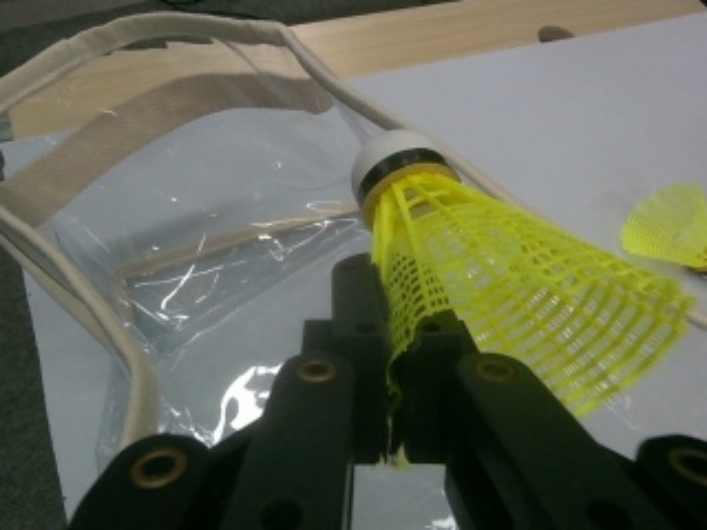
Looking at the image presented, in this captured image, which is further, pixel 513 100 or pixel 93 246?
pixel 513 100

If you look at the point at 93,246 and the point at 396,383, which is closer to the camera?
the point at 396,383

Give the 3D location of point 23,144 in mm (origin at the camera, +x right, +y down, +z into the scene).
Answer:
(-243, -89, 340)

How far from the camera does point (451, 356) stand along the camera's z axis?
78mm

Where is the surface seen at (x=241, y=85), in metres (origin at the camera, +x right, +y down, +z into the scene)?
(-0.055, -0.088, 0.232)

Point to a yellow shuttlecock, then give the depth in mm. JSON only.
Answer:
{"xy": [513, 274], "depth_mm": 103}

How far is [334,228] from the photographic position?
0.35 m

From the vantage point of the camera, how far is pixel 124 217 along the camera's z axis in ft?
1.05

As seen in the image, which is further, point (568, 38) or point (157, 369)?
point (568, 38)

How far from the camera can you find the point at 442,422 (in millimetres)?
79

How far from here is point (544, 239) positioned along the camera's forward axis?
0.336 ft

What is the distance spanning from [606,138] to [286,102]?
347 millimetres

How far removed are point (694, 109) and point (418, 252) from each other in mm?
535

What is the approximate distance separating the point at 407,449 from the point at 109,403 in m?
0.25

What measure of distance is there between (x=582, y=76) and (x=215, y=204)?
38.7cm

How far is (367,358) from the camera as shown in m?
0.08

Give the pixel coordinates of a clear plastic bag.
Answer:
(195, 221)

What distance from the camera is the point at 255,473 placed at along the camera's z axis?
5.2 cm

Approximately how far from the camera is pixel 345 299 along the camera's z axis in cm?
9.2
